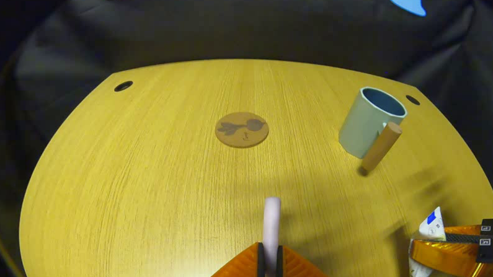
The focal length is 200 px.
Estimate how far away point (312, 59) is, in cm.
43.5
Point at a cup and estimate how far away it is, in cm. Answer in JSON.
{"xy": [369, 121], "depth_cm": 21.5}
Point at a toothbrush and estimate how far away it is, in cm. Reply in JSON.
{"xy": [271, 220], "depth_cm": 13.4}
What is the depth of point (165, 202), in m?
0.181
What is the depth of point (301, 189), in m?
0.215
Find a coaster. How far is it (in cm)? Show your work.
Position in the image: (242, 129)
Opposite edges: (215, 128), (268, 132)
Span in pixels = sqrt((268 - 215)**2 + (132 - 128)**2) = 53 px
Actual span ~ 7.2 cm
Depth = focal length * actual span / span in pixels = 200 * 7.2 / 53 = 27.2 cm
